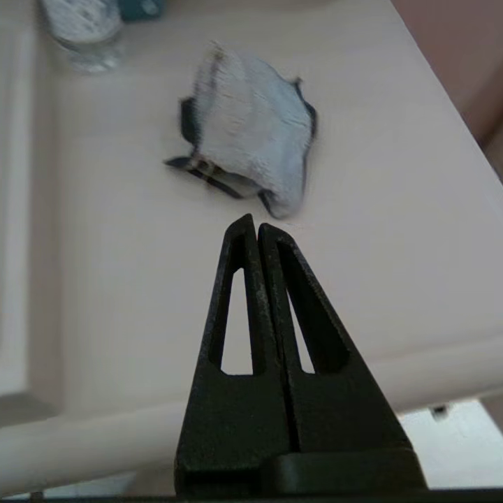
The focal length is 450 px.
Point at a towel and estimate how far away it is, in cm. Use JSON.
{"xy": [249, 133], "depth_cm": 32.0}
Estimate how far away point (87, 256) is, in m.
0.336
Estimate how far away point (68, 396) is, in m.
0.288
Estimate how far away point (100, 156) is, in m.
0.380
